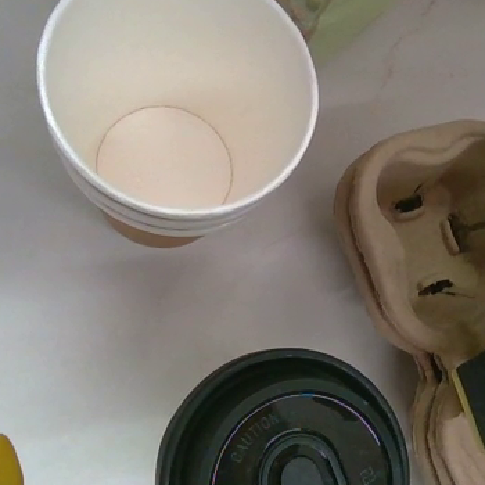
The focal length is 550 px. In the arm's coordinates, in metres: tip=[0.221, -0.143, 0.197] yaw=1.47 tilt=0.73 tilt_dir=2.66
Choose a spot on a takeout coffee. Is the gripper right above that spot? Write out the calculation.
Takeout coffee: pixel (284, 467)
Spot straight below the gripper: (210, 425)
Error right in the picture ≈ 0.023 m
Error up in the picture ≈ -0.014 m
Picture right, in the arm's axes = (cos(yaw), sin(yaw)) = (cos(1.47), sin(1.47)) = (0.101, 0.995)
Picture up, in the arm's axes = (-sin(yaw), cos(yaw)) = (-0.995, 0.101)
Move = error right × picture right + error up × picture up = 0.023 × (0.101, 0.995) + (-0.014) × (-0.995, 0.101) = (0.016, 0.021) m
Goal = tip + move = (0.221, -0.143) + (0.016, 0.021) = (0.237, -0.122) m
Length of the move = √(0.016² + 0.021²) = 0.026 m
Lined up (within 0.02 m)? 0.026 ≥ 0.02, so no
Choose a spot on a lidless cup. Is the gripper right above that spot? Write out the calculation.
Lidless cup: pixel (178, 79)
Spot straight below the gripper: (210, 425)
Error right in the picture ≈ -0.009 m
Error up in the picture ≈ 0.142 m
Picture right, in the arm's axes = (cos(yaw), sin(yaw)) = (cos(1.47), sin(1.47)) = (0.101, 0.995)
Picture up, in the arm's axes = (-sin(yaw), cos(yaw)) = (-0.995, 0.101)
Move = error right × picture right + error up × picture up = -0.009 × (0.101, 0.995) + 0.142 × (-0.995, 0.101) = (-0.142, 0.005) m
Goal = tip + move = (0.221, -0.143) + (-0.142, 0.005) = (0.079, -0.138) m
Length of the move = √((-0.142)² + 0.005²) = 0.142 m
Lined up (within 0.02 m)? 0.142 ≥ 0.02, so no
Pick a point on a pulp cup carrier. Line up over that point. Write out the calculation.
Pulp cup carrier: pixel (455, 218)
Spot straight below the gripper: (210, 425)
Error right in the picture ≈ 0.145 m
Error up in the picture ≈ 0.097 m
Picture right, in the arm's axes = (cos(yaw), sin(yaw)) = (cos(1.47), sin(1.47)) = (0.101, 0.995)
Picture up, in the arm's axes = (-sin(yaw), cos(yaw)) = (-0.995, 0.101)
Move = error right × picture right + error up × picture up = 0.145 × (0.101, 0.995) + 0.097 × (-0.995, 0.101) = (-0.082, 0.154) m
Goal = tip + move = (0.221, -0.143) + (-0.082, 0.154) = (0.139, 0.011) m
Length of the move = √((-0.082)² + 0.154²) = 0.174 m
Already lined up (within 0.02 m)? 0.174 ≥ 0.02, so no
